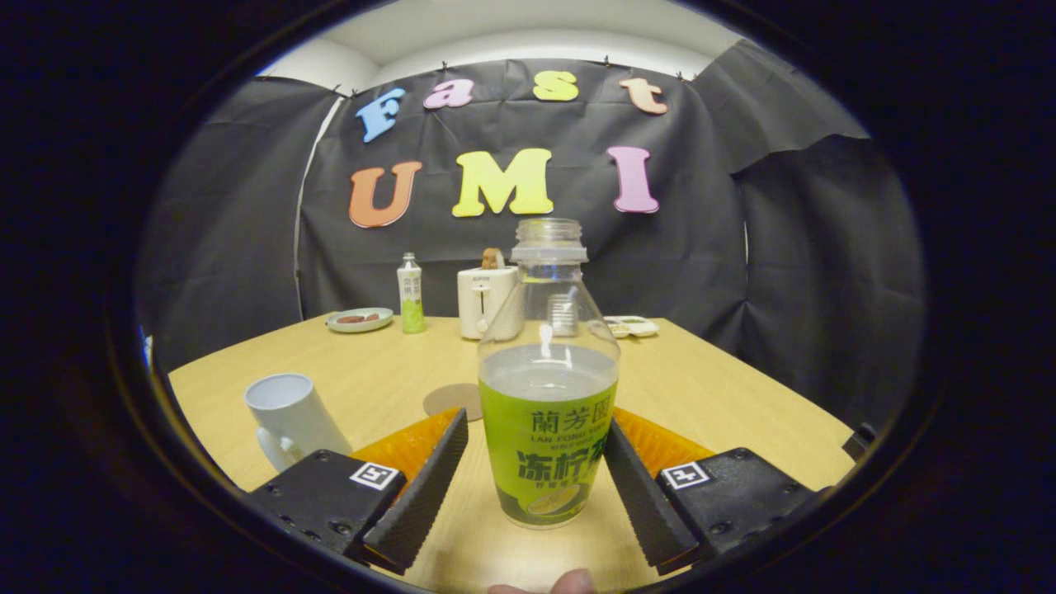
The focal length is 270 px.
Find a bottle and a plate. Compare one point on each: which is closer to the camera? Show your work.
Bottle: pixel (548, 351), depth ≈ 10.2 cm
Plate: pixel (360, 327), depth ≈ 56.5 cm
Depths: 10.2 < 56.5
Answer: bottle
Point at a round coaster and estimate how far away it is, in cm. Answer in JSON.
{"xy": [459, 394], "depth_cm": 30.8}
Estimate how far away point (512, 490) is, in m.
0.103
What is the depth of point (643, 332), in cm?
54.5
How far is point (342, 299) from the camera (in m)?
0.839
